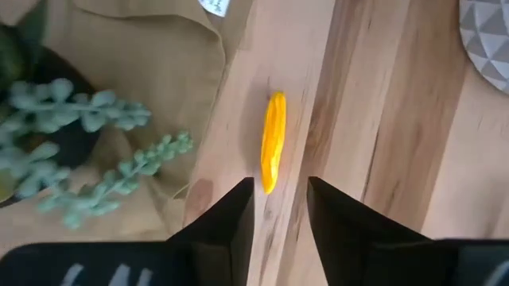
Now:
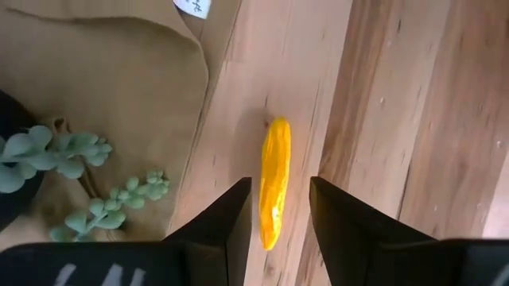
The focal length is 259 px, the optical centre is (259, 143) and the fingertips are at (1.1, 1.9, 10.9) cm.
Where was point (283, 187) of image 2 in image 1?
[279, 143]
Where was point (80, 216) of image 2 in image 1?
[127, 163]
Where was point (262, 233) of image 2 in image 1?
[263, 179]
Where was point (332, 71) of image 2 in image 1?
[319, 58]
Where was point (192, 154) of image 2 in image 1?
[211, 120]
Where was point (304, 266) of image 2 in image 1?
[295, 210]
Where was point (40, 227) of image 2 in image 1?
[95, 174]
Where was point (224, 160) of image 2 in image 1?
[235, 125]
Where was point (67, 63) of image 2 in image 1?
[120, 49]
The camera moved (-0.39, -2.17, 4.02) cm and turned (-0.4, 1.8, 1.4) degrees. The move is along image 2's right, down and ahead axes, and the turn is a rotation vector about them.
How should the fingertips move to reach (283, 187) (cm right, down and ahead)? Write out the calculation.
In image 1: (279, 143)
Lens distortion: small
With the camera's turn undone = (279, 143) rotated by (0.4, -1.8, -1.4) degrees = (271, 141)
Parallax in y = 141 - 187 = -46 px
Pixels from centre = 141 - 143 = -2 px
Depth = (focal length * move down - pixels from centre * move ahead) / parallax = (259 * (-2.17) - (-2) * 4.02) / (-46) = (-562.03 - (-8.04)) / (-46) = -553.99 / (-46) = 12.0 cm
Right of the camera = (x - centre x) * depth / focal length = (283 - 259) * 12.0 / 259 = 1.1 cm
Down from the camera = (y - centre y) * depth / focal length = (187 - 143) * 12.0 / 259 = 2.0 cm
Offset = (right, down, depth) - fingertips = (1.1, 2.0, 12.0) - (1.1, 1.9, 10.9) = (0.0, 0.1, 1.1) cm
Between the fingers? maybe
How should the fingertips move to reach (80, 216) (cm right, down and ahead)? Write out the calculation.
In image 1: (127, 163)
Lens distortion: small
With the camera's turn undone = (127, 163) rotated by (0.4, -1.8, -1.4) degrees = (117, 165)
Parallax in y = 165 - 216 = -51 px
Pixels from centre = 165 - 143 = 22 px
Depth = (focal length * move down - pixels from centre * move ahead) / parallax = (259 * (-2.17) - 22 * 4.02) / (-51) = (-562.03 - 88.44) / (-51) = -650.47 / (-51) = 12.8 cm
Right of the camera = (x - centre x) * depth / focal length = (80 - 259) * 12.8 / 259 = -8.8 cm
Down from the camera = (y - centre y) * depth / focal length = (216 - 143) * 12.8 / 259 = 3.6 cm
Offset = (right, down, depth) - fingertips = (-8.8, 3.6, 12.8) - (1.1, 1.9, 10.9) = (-9.9, 1.7, 1.9) cm
Between the fingers? no
